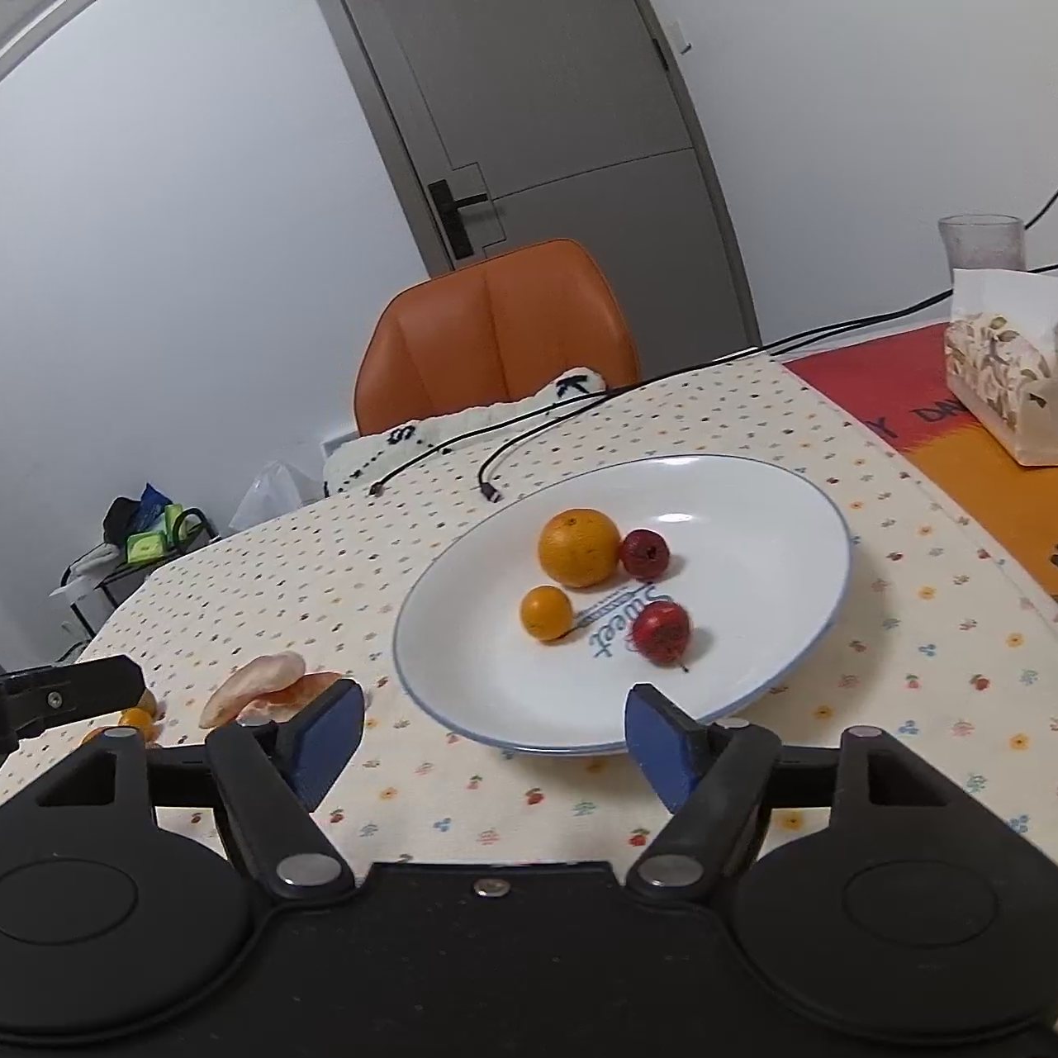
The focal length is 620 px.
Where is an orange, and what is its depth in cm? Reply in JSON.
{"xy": [577, 542], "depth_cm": 30.3}
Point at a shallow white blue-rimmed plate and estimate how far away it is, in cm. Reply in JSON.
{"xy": [761, 546], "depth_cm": 27.8}
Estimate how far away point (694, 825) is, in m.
0.066
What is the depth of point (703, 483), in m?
0.317
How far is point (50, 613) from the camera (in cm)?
219.4
